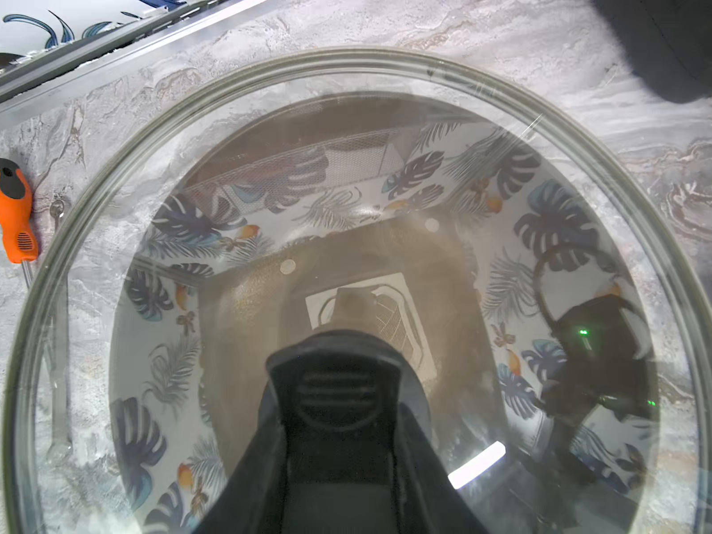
**How far is it from pixel 440,480 over to pixel 648,34 in cm? Round it.**
37

**What depth would a depth sensor at the camera report for pixel 676,228 in cm? Round it.**
24

**Tell me how far it is between pixel 641,103 and pixel 546,86. Give it in cm. Round it.**
7

**please estimate depth for pixel 693,174
Give it in cm. Round it.**
24

**what is distance of pixel 648,34 to the camera
Give it in cm. Round it.**
26

**What's the length of the vector from pixel 406,429 to pixel 676,228 in cm? Round it.**
29

